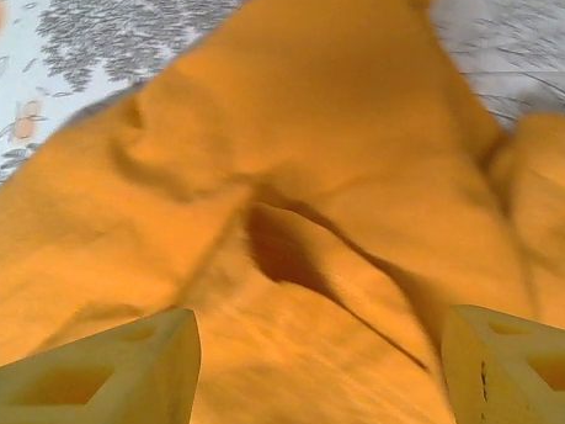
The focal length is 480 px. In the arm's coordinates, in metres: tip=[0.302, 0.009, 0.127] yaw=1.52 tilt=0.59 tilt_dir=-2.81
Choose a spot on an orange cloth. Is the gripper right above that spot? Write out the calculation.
Orange cloth: pixel (309, 184)
Going straight down, the gripper lands at: (378, 263)
Offset right in the picture ~ -0.028 m
Offset up in the picture ~ 0.031 m
Picture right, in the arm's axes = (cos(yaw), sin(yaw)) = (cos(1.52), sin(1.52)) = (0.051, 0.999)
Picture up, in the arm's axes = (-sin(yaw), cos(yaw)) = (-0.999, 0.051)
Move = offset right * picture right + offset up * picture up = -0.028 * (0.051, 0.999) + 0.031 * (-0.999, 0.051) = (-0.032, -0.026) m
Goal = tip + move = (0.302, 0.009) + (-0.032, -0.026) = (0.270, -0.017) m
Distance to move = sqrt((-0.032)**2 + (-0.026)**2) = 0.041 m
Lined up (within 0.02 m)? 0.041 >= 0.02, so no
